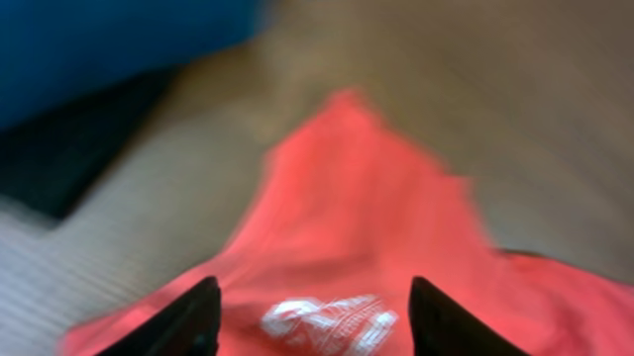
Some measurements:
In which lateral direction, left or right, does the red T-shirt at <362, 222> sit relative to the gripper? right
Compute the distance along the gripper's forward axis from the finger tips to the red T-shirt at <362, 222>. around 144 millimeters
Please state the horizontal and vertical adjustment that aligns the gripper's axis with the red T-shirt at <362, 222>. 36 millimeters right; 71 millimeters down
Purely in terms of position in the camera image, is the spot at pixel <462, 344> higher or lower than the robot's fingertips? lower
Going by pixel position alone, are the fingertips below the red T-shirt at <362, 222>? yes
